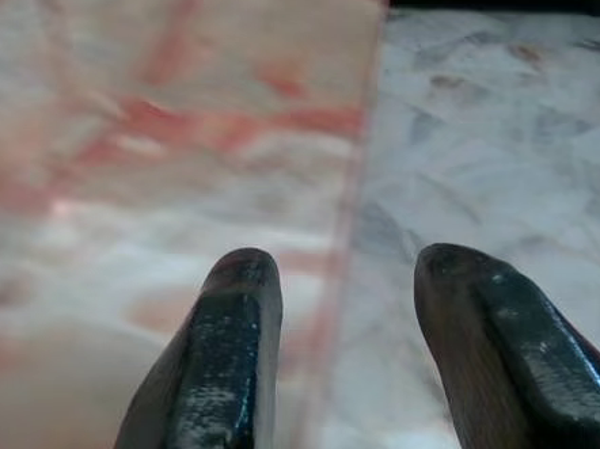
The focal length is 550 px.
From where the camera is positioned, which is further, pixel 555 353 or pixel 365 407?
pixel 365 407

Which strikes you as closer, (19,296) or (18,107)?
(19,296)

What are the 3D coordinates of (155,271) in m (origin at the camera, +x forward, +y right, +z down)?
(0.187, -0.050, 0.016)

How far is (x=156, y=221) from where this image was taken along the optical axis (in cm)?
20.7

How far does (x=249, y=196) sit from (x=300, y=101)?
83 millimetres

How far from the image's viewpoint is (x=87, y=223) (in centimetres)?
20.7

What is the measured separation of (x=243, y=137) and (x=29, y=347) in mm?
132

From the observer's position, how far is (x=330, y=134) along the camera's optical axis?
0.255 meters

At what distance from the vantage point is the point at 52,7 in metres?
0.397

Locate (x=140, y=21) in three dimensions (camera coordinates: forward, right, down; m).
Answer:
(0.372, -0.110, -0.140)

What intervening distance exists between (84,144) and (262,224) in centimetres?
10.4

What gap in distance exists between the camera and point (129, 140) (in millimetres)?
253

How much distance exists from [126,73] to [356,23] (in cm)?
15.4

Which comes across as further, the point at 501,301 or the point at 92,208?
the point at 92,208

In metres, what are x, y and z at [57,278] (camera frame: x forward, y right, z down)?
(0.185, -0.083, 0.019)

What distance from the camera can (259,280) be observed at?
0.086m

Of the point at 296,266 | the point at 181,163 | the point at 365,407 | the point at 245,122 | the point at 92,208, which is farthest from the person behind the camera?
the point at 365,407

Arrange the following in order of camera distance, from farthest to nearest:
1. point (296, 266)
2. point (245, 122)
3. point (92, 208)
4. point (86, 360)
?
point (245, 122) → point (92, 208) → point (296, 266) → point (86, 360)

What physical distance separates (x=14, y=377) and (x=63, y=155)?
0.120 m

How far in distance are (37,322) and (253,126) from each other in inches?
5.27

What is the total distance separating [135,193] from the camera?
0.221 meters

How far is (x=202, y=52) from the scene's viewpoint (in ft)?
1.083

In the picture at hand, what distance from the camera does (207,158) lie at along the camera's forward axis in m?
0.241
